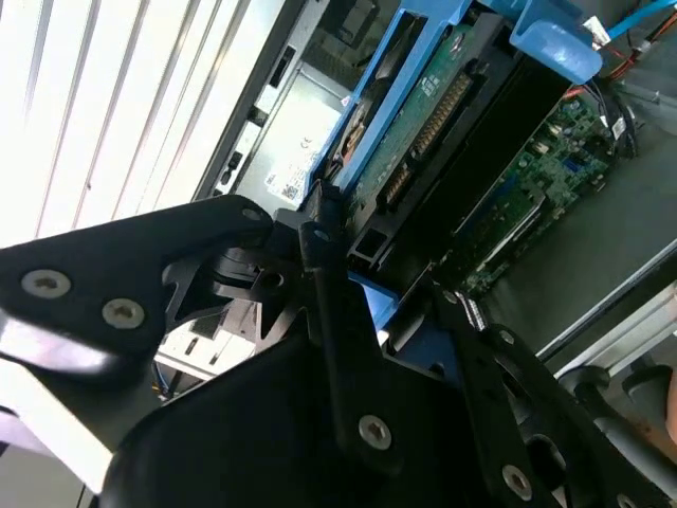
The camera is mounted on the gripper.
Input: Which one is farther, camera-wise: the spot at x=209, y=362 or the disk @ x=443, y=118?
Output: The spot at x=209, y=362.
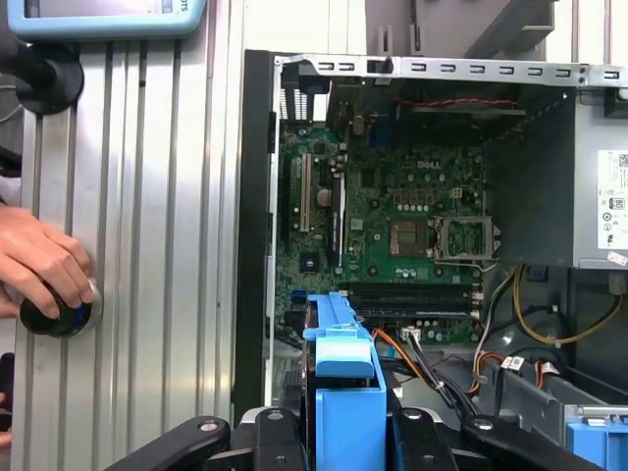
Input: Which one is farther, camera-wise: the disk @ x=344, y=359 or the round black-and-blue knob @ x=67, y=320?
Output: The round black-and-blue knob.
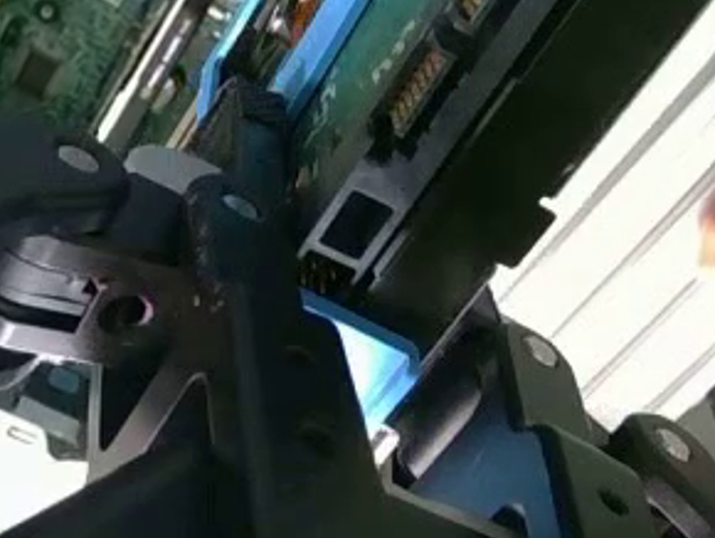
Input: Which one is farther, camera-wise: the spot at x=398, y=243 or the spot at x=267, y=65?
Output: The spot at x=267, y=65.
